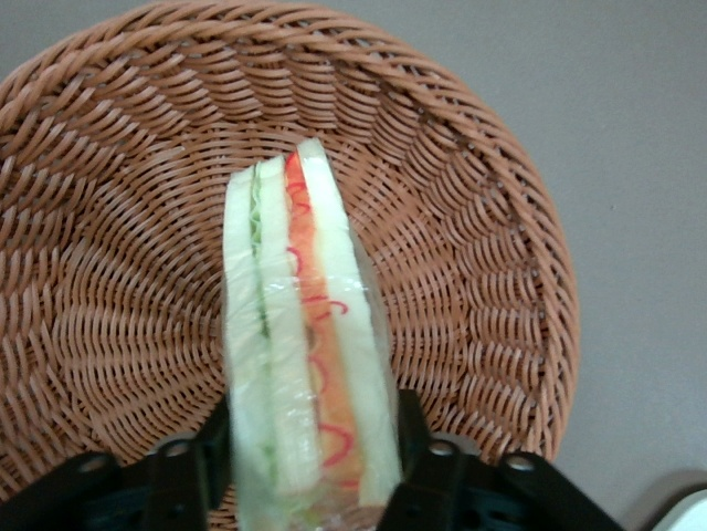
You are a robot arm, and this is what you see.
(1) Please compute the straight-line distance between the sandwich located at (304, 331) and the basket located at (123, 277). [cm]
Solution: From the sandwich located at (304, 331) to the basket located at (123, 277) it is 13.0 cm.
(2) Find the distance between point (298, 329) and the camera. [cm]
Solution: Measured from the camera, point (298, 329) is 14.5 cm away.
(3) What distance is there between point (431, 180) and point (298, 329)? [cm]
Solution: A string stretched from point (431, 180) to point (298, 329) would measure 10.9 cm.
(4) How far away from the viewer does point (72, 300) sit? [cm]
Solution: In camera coordinates, point (72, 300) has a depth of 22.2 cm.
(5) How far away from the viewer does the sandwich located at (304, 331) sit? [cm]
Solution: Relative to the camera, the sandwich located at (304, 331) sits at a depth of 14.5 cm.
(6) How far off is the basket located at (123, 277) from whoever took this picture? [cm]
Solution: The depth of the basket located at (123, 277) is 22.2 cm.
